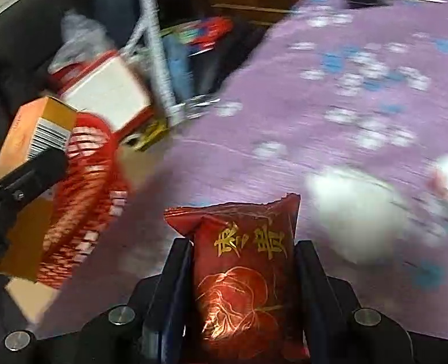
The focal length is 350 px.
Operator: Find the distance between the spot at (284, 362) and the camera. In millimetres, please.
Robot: It's about 89 mm away.
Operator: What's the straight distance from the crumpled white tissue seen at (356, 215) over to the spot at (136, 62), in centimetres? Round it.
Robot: Estimated: 91 cm.
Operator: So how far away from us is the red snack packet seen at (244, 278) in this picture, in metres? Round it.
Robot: It's roughly 0.10 m from the lens.
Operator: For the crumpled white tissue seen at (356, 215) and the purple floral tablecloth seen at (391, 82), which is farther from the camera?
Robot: The purple floral tablecloth is farther.
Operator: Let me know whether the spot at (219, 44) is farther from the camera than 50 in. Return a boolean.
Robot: False
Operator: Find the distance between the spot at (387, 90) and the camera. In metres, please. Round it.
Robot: It's roughly 0.32 m from the lens.
